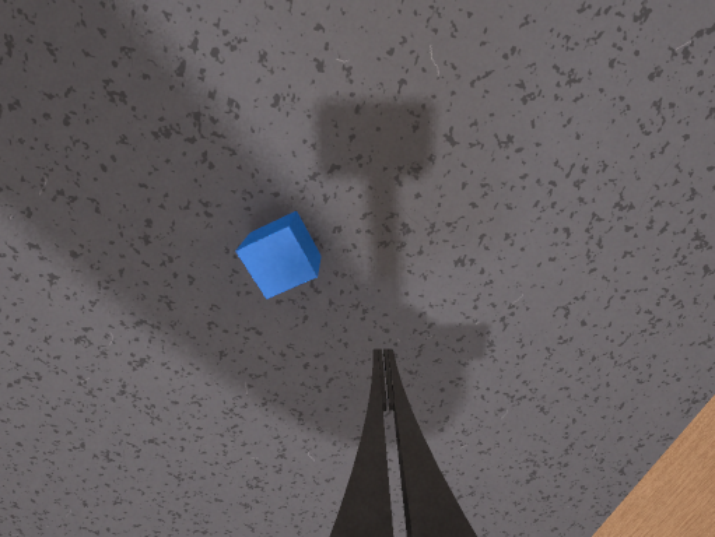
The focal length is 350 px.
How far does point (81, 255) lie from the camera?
7.93 inches

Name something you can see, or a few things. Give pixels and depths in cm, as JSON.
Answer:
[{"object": "cube", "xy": [280, 255], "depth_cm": 17.3}]

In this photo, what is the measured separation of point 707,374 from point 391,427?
231mm

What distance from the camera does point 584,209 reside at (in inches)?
7.89

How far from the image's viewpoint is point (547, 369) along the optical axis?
0.246 metres

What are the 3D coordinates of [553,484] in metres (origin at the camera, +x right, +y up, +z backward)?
(0.165, -0.183, -0.296)

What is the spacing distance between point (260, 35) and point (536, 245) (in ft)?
0.602

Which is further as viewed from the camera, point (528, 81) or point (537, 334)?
point (537, 334)

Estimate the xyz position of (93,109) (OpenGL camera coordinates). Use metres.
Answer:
(-0.129, 0.078, -0.172)

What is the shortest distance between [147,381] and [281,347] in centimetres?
9.7

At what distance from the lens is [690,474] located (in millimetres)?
1343

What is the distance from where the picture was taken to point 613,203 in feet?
0.655

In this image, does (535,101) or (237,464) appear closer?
(535,101)

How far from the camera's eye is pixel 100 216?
0.632ft

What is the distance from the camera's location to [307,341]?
0.756ft

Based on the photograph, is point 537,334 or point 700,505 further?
point 700,505

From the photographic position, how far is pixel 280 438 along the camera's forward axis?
0.264 meters

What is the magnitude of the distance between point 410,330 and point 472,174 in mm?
104
